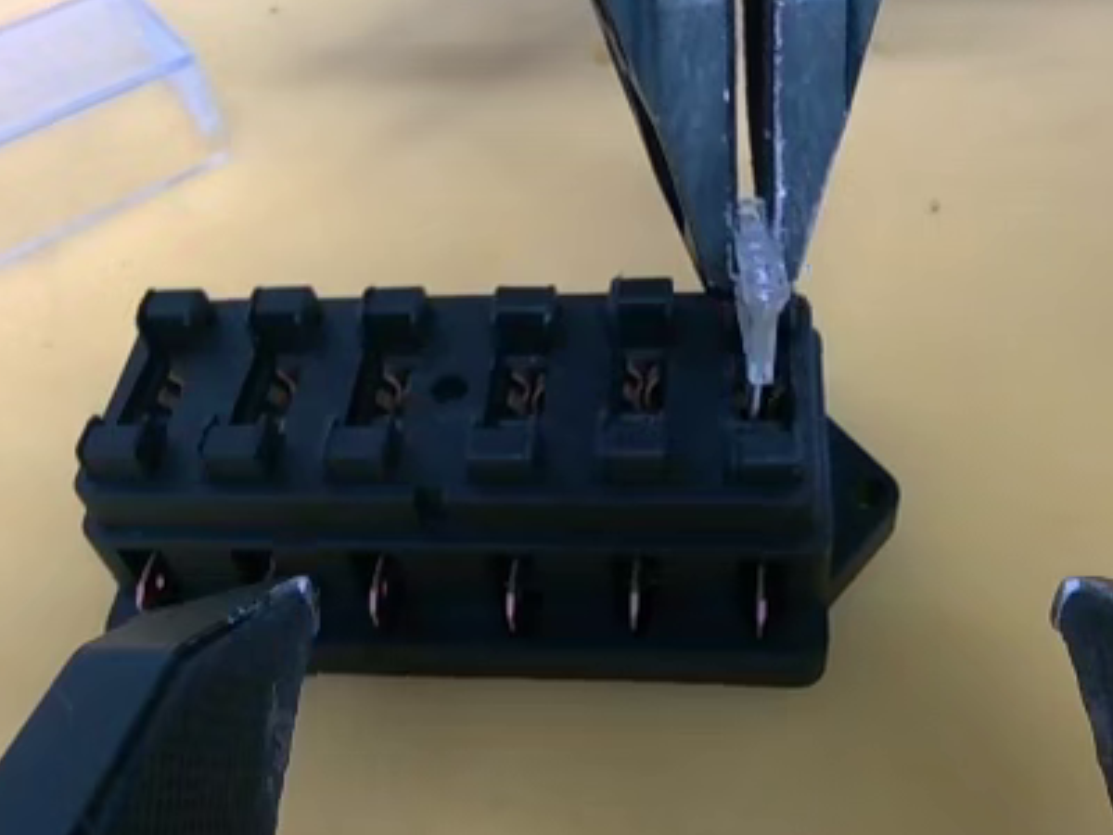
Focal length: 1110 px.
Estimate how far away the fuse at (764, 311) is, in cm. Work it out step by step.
Real size ≈ 2.0 cm
Endpoints: (754, 200), (771, 383)
Size in pixels = sqrt((771 - 754)^2 + (383 - 200)^2) = 184 px
Distance from the camera = focal length * real size / size in pixels = 1110 * 2.0 / 184 = 12.1 cm
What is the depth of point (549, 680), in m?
0.141
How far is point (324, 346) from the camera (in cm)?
14.1
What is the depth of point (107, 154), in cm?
21.8
